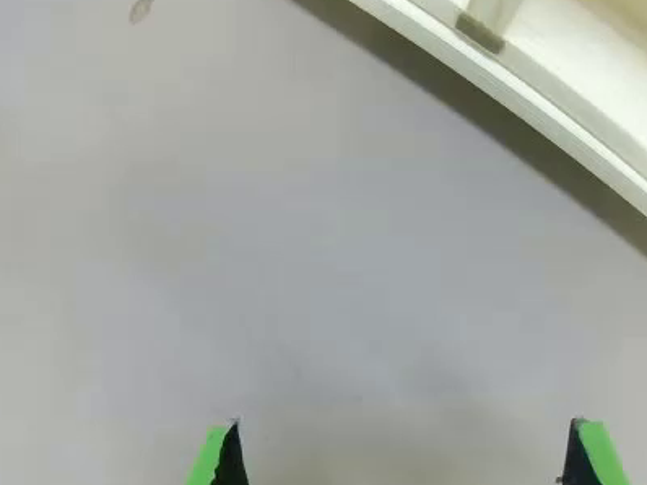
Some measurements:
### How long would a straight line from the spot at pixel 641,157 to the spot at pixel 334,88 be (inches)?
5.4

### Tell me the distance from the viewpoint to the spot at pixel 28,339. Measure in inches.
9.5

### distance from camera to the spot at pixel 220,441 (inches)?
5.0

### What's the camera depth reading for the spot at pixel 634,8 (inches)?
8.2

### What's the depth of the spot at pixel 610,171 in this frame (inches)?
8.3

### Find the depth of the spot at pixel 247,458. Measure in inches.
9.2

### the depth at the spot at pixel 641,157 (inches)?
7.8

